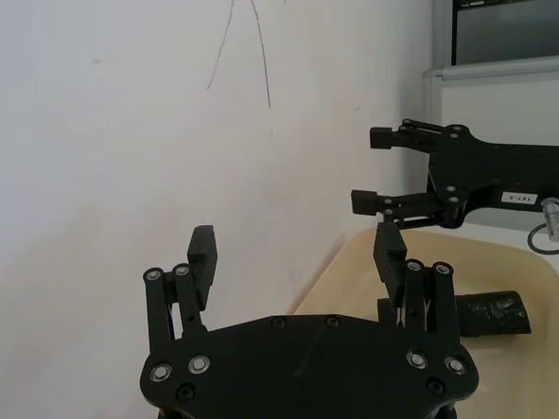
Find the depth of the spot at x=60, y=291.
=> 215 mm
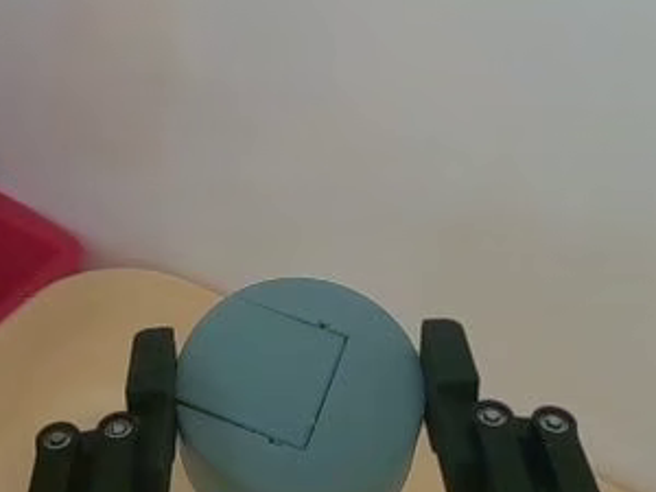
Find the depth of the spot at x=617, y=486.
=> 353 mm
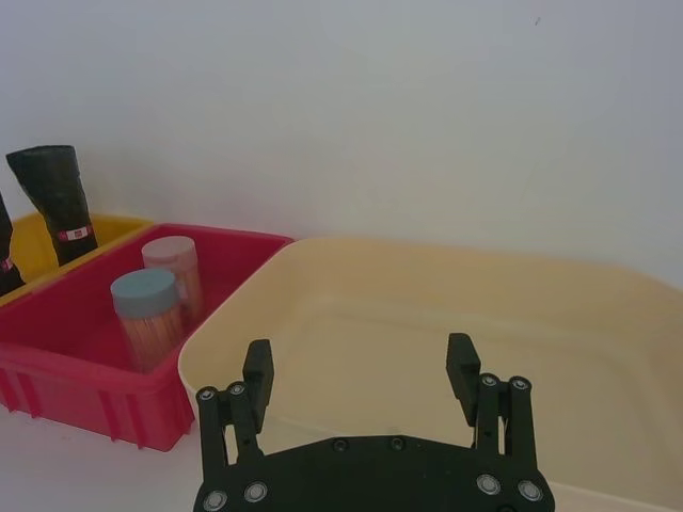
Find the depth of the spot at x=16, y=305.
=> 335 mm
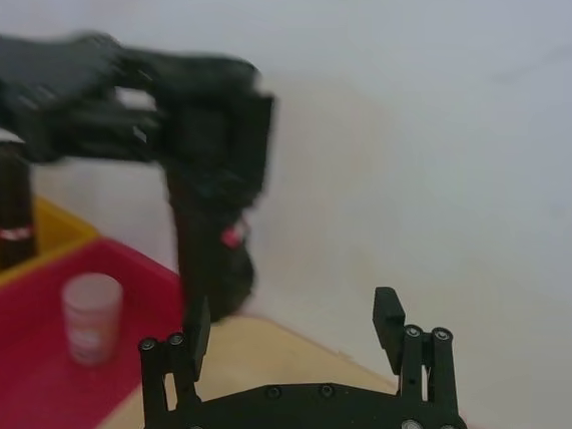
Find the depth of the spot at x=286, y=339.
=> 383 mm
